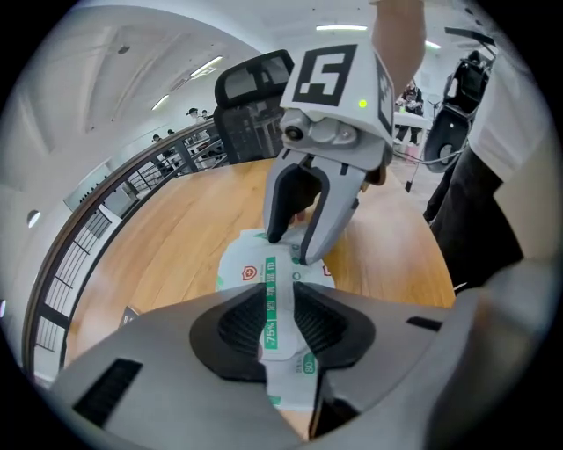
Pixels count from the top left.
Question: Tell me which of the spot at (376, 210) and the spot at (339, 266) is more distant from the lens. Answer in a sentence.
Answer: The spot at (376, 210) is the farther one.

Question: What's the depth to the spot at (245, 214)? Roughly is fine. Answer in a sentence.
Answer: That's 26 cm.

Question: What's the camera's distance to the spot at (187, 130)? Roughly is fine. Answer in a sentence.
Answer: It's about 77 cm away.

